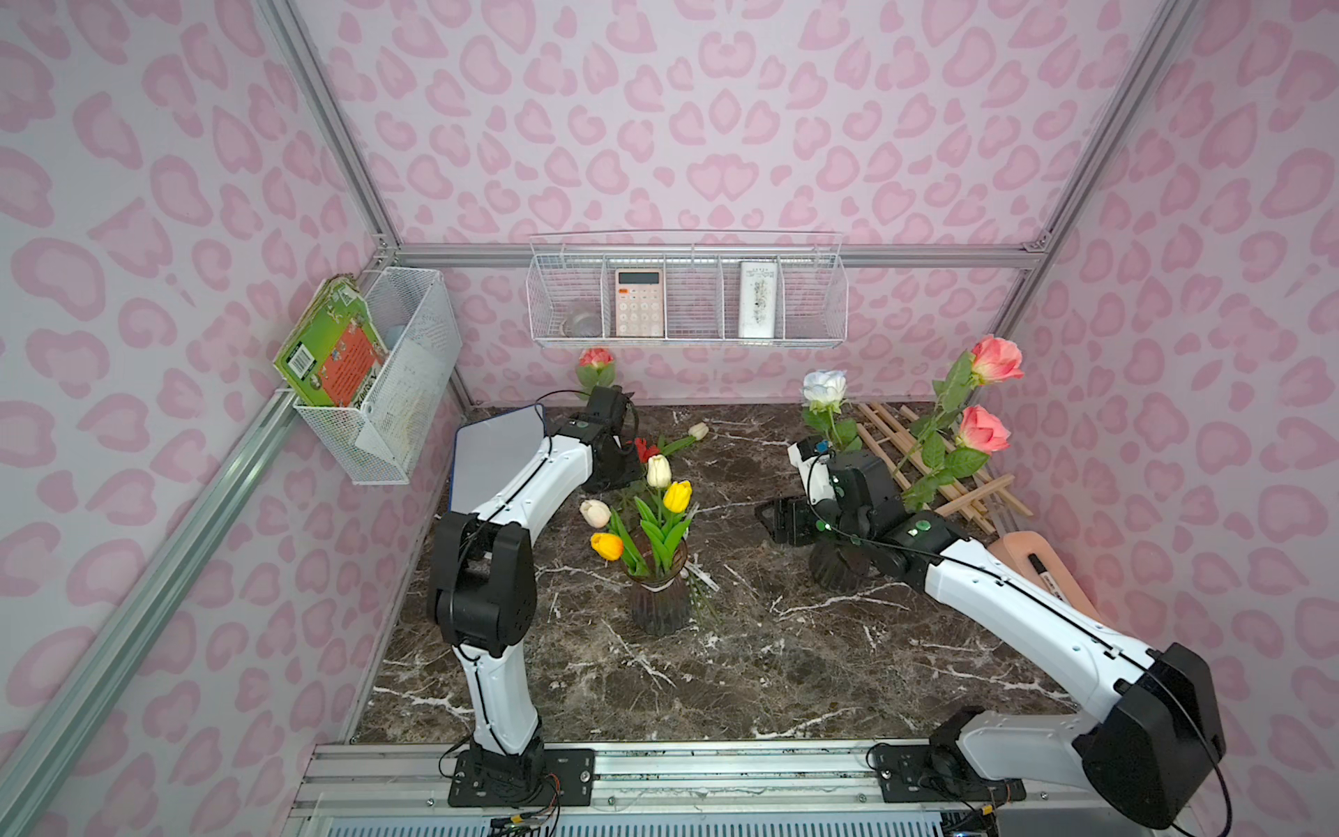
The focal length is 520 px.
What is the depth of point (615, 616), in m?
0.91
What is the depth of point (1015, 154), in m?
0.86
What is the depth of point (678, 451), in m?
1.14
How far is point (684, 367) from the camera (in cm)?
119.7
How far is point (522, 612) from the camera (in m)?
0.53
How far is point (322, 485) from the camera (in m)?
0.80
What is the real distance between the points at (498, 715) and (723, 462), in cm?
66.2
